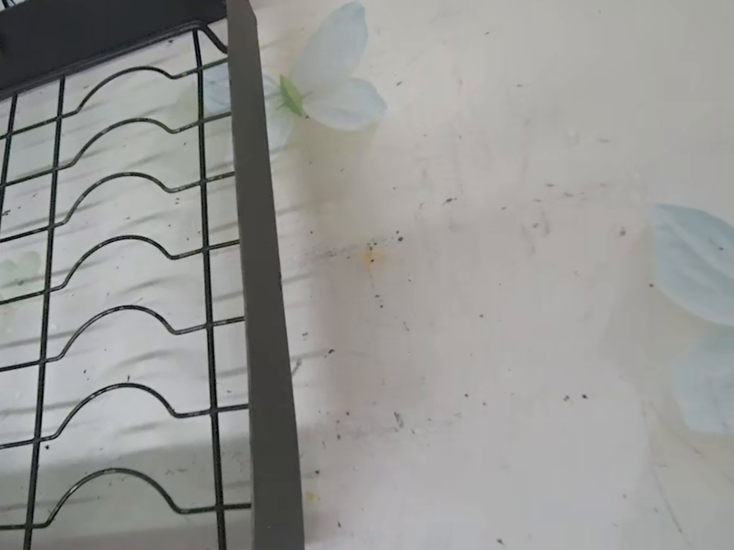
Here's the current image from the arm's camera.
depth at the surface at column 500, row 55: 11.4 in.
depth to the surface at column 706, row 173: 10.0 in.
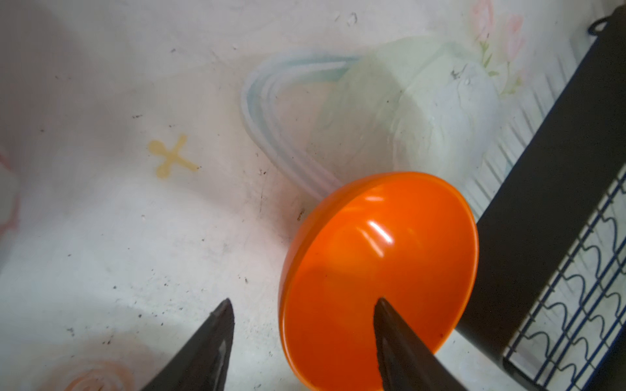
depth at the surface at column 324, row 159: 5.6 in.
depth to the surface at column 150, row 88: 4.1 in.
